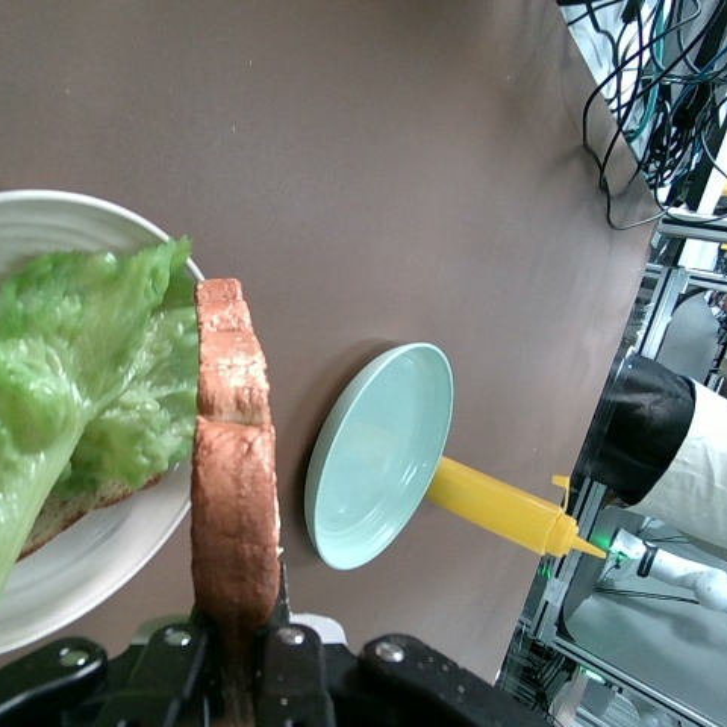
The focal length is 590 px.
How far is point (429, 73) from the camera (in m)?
0.401
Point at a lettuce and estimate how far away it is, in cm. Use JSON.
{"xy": [87, 341], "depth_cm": 22.6}
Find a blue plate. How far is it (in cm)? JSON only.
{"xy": [379, 446], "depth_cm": 50.2}
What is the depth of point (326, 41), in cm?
32.0
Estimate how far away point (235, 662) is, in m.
0.126
